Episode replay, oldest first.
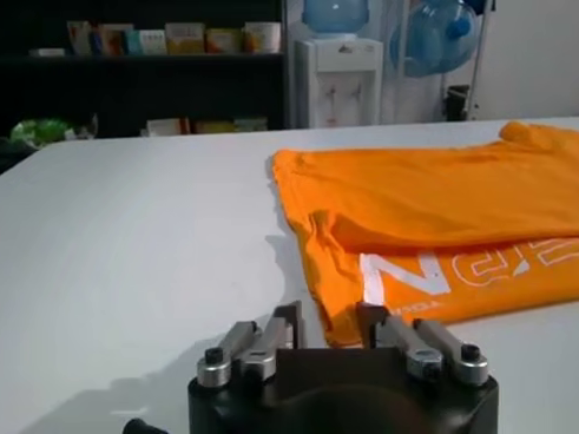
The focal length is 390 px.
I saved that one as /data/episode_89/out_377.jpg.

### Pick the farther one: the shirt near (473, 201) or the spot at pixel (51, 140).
the spot at pixel (51, 140)

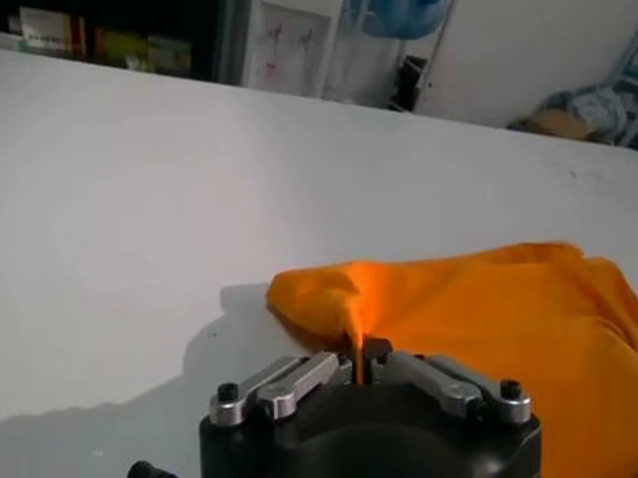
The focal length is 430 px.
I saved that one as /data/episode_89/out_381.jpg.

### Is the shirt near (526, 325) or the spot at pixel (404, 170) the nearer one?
the shirt near (526, 325)

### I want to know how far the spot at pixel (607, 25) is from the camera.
~7.0 ft

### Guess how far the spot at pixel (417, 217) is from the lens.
~1.3 ft

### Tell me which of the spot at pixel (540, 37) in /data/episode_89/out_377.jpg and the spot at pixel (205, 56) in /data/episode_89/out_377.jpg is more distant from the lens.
the spot at pixel (540, 37) in /data/episode_89/out_377.jpg

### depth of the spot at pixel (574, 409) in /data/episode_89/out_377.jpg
~0.6 ft

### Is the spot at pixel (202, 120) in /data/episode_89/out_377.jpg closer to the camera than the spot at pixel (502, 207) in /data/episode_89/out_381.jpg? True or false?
false

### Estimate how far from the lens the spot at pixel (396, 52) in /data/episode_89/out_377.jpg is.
~5.4 ft

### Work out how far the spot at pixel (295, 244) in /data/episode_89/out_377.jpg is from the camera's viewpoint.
~1.0 ft

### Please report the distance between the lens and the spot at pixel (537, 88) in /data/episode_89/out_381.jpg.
~7.5 ft

